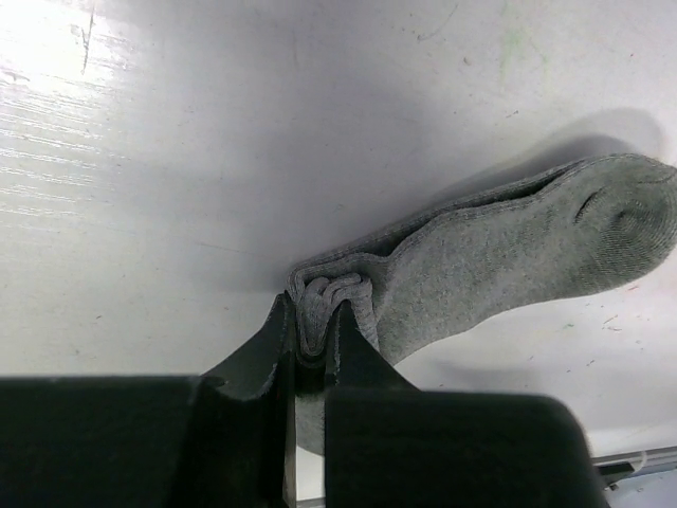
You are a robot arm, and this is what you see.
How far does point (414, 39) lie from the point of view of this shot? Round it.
From the viewpoint of this photo, point (414, 39) is 4 inches away.
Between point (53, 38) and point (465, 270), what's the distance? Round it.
Taking depth into account, point (53, 38) and point (465, 270) are 6 inches apart.
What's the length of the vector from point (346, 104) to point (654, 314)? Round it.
A string stretched from point (346, 104) to point (654, 314) would measure 10 inches.
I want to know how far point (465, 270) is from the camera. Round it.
From where the picture was taken, point (465, 270) is about 7 inches away.
